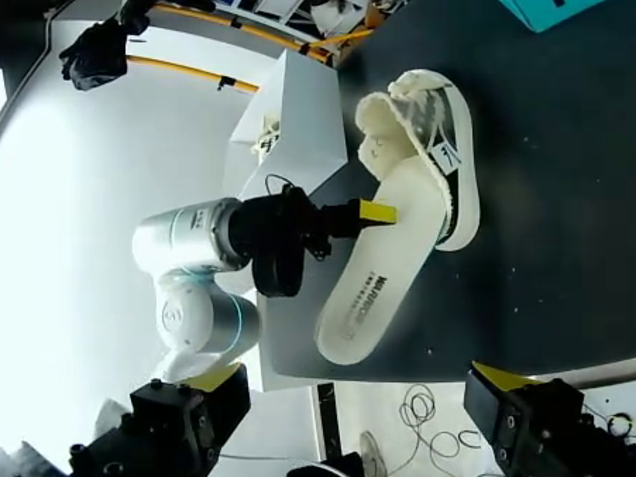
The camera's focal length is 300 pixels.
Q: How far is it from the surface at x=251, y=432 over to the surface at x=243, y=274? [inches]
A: 35 in
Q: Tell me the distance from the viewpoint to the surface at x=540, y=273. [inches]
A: 9 in
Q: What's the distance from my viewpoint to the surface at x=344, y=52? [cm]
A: 199 cm
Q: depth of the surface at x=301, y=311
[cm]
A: 61 cm
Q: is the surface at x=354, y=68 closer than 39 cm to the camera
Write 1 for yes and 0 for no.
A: 0
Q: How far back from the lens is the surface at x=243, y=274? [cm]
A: 165 cm
